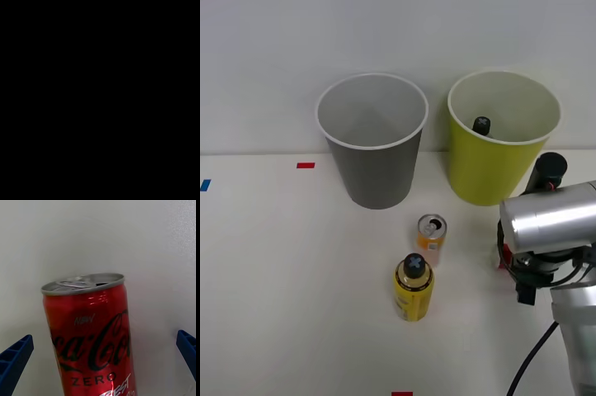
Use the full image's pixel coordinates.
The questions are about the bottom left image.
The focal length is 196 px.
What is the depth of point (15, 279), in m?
0.169
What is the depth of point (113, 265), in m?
0.145
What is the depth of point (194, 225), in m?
0.127
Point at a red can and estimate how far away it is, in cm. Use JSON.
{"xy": [94, 356], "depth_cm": 10.5}
